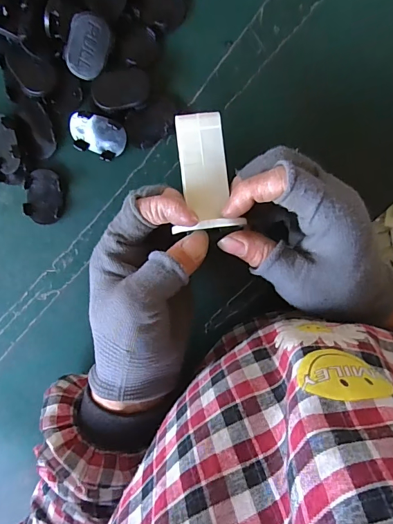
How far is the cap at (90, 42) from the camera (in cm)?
27.7
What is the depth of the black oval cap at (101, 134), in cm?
29.3
